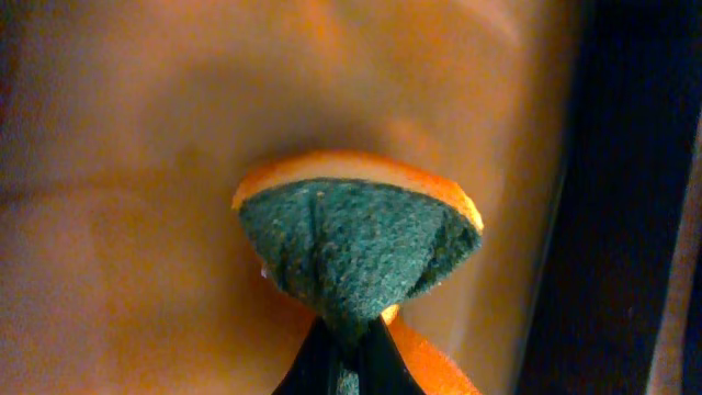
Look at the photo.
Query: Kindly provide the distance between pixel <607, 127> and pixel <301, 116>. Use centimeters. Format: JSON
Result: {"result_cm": 11.1}
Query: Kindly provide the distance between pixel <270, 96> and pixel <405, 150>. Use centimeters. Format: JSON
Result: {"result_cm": 4.4}
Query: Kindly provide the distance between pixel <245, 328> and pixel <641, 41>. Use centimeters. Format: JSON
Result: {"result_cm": 16.2}
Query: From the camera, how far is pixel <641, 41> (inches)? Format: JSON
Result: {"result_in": 4.9}
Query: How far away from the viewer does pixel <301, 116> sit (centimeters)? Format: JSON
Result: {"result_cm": 9.8}
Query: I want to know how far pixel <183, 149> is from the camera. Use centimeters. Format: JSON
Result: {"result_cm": 8.7}
